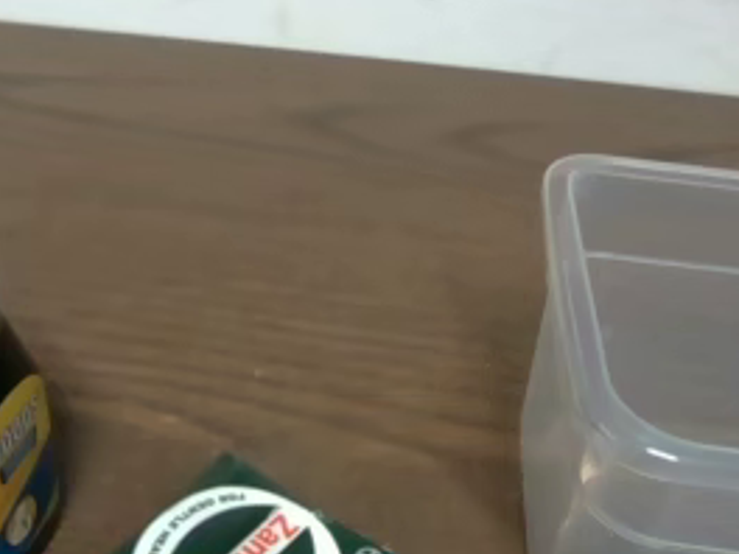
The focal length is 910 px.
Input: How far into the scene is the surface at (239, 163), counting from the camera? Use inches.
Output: approximately 18 in
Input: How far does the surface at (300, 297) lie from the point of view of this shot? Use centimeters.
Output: approximately 38 cm
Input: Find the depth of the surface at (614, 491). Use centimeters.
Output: approximately 21 cm
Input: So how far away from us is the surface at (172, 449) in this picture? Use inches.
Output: approximately 12 in
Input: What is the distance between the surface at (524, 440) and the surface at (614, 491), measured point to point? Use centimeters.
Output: approximately 10 cm
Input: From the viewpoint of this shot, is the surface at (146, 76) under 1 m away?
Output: yes
